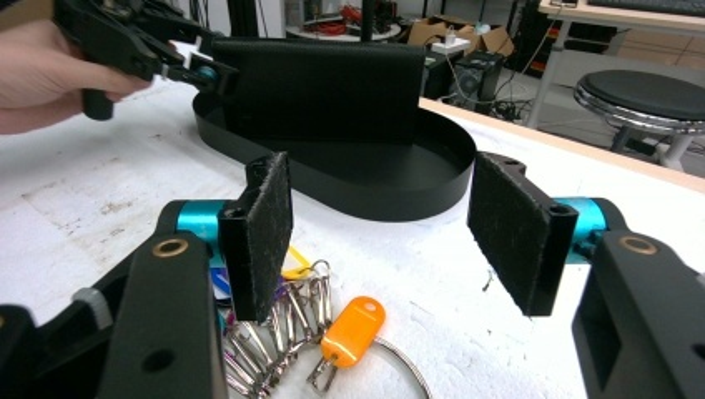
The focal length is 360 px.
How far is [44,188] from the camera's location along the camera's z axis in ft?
0.95

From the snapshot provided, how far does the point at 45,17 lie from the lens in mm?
249

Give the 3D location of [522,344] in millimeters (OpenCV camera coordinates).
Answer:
(93, 79, 195)

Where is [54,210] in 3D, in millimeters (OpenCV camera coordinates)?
(-223, 9, 268)

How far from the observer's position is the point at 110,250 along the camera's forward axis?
23.9 centimetres

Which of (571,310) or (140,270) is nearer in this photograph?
(140,270)

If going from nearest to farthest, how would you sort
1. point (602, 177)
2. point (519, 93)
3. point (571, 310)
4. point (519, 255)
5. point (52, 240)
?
point (519, 255), point (571, 310), point (52, 240), point (602, 177), point (519, 93)

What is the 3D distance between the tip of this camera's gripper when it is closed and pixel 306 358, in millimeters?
108

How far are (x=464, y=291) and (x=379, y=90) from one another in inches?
7.65

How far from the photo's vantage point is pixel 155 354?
0.05 metres

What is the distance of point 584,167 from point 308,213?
27.2 cm

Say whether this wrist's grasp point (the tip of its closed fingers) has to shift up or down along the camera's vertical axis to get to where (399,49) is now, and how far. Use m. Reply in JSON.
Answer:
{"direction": "up", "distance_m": 0.136}

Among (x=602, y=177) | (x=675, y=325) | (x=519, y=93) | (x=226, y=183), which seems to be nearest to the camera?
(x=675, y=325)

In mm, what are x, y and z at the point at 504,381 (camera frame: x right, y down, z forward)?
(76, 91, 179)

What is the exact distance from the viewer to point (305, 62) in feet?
1.03

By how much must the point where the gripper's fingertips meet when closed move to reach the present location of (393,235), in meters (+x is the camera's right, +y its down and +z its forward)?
(0.021, 0.020, 0.149)

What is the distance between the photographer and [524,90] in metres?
2.34

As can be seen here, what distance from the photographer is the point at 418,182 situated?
1.031ft

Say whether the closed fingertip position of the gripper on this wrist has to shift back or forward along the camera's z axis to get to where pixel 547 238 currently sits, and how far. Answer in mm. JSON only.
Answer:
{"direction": "back", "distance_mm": 36}

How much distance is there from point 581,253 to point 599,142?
6.828 ft

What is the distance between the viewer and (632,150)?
5.653ft

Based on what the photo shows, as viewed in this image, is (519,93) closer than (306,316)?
No

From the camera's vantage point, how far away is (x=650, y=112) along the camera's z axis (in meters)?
0.81

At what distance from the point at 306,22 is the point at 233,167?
2897 mm

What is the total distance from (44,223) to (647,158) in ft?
7.02

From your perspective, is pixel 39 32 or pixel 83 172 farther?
pixel 83 172

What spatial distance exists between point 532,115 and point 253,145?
1724mm
